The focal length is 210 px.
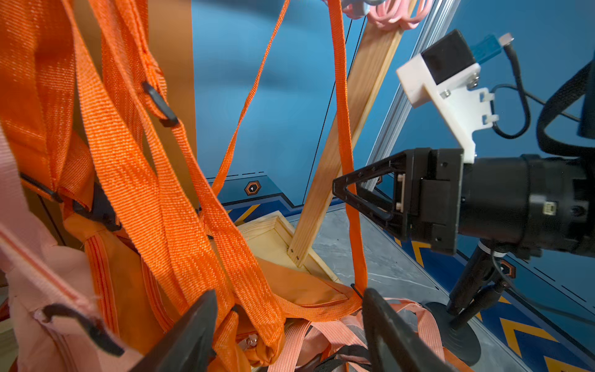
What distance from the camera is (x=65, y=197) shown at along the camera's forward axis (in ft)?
0.611

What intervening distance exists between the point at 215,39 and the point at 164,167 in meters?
0.325

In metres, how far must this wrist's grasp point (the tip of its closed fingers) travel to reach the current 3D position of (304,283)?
0.339

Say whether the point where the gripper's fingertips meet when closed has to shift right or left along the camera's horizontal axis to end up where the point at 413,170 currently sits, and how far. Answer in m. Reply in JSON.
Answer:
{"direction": "right", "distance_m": 0.087}

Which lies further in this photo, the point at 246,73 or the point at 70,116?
the point at 246,73

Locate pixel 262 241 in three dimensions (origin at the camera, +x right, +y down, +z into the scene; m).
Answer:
(-0.073, 0.142, 0.538)

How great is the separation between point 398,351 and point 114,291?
0.290 meters

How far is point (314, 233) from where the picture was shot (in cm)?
43.9

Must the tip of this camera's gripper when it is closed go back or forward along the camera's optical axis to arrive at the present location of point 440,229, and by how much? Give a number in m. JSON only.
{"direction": "forward", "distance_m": 0.045}

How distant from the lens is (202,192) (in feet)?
0.428

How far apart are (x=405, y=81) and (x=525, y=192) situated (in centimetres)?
10.7

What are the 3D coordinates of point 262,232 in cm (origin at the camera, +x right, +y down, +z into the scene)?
(-7.6, 12.4, 55.2)

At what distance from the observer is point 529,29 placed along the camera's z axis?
428 mm

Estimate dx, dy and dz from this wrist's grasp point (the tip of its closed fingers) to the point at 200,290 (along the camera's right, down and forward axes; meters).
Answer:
(-0.056, 0.012, 0.033)

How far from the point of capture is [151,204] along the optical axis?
11.6 centimetres

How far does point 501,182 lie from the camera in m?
0.137

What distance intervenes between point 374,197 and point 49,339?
1.197ft

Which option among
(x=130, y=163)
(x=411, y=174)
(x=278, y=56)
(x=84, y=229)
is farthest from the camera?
(x=278, y=56)

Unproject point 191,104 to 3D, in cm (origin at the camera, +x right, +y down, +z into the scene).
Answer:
(-18.1, -13.2, 37.7)

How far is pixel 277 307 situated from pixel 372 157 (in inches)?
26.42

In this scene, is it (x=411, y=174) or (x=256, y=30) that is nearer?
(x=411, y=174)

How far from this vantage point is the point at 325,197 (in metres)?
0.391

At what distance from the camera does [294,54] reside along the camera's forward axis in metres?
0.426

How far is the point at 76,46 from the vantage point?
91 millimetres

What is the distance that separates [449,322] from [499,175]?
1.544 feet

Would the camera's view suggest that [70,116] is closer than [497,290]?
Yes

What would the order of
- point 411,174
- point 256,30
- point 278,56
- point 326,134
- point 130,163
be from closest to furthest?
1. point 130,163
2. point 411,174
3. point 256,30
4. point 278,56
5. point 326,134
